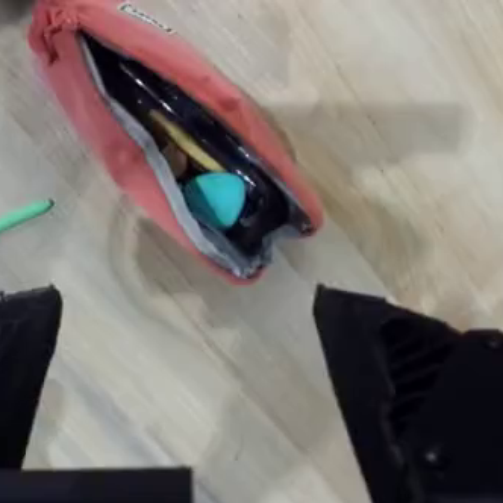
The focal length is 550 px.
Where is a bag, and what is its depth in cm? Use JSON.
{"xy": [174, 129], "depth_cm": 37.2}
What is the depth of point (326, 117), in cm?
39.2
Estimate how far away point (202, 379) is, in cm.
45.1
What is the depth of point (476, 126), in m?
0.387
